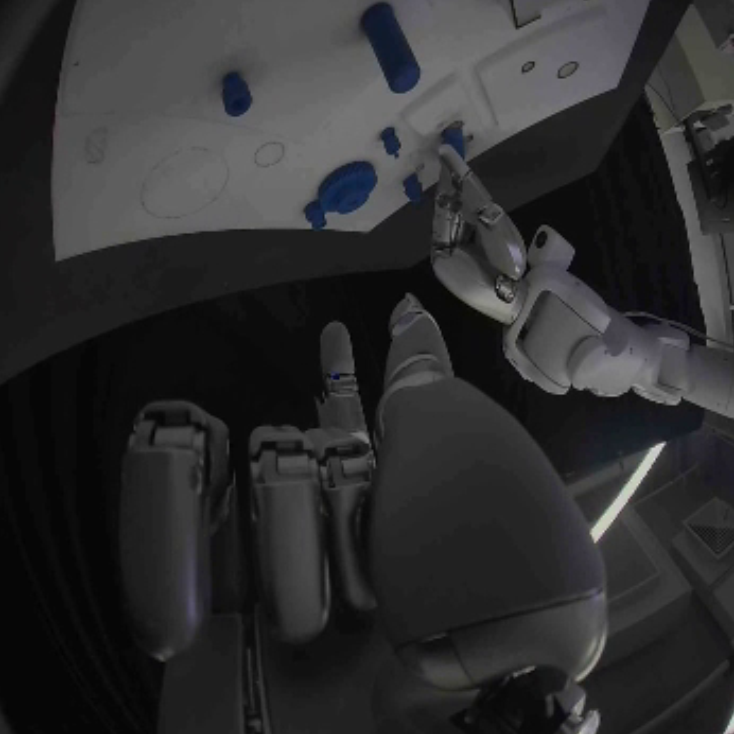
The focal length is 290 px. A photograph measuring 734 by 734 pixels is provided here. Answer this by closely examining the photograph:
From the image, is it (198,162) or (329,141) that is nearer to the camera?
(198,162)

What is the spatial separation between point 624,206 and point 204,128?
164.0 centimetres

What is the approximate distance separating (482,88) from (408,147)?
87mm

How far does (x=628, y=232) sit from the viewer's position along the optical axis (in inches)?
37.58

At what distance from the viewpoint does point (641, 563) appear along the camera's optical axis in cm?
134.6

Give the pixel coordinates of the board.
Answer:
(217,1)

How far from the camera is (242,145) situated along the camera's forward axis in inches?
6.40

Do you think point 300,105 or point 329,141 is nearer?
point 300,105

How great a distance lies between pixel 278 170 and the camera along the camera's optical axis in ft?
0.681

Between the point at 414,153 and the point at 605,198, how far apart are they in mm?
1458

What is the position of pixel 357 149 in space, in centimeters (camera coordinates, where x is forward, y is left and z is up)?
(22.9, 1.2, 15.5)

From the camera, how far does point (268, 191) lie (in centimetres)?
22.5

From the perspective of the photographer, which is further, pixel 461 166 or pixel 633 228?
pixel 633 228

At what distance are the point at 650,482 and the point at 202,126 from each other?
9.359 ft

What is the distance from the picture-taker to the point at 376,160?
0.258m

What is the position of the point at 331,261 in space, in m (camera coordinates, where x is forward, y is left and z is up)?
(0.497, 0.063, 0.149)

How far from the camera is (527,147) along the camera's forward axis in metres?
0.333

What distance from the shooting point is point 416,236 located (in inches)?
23.05
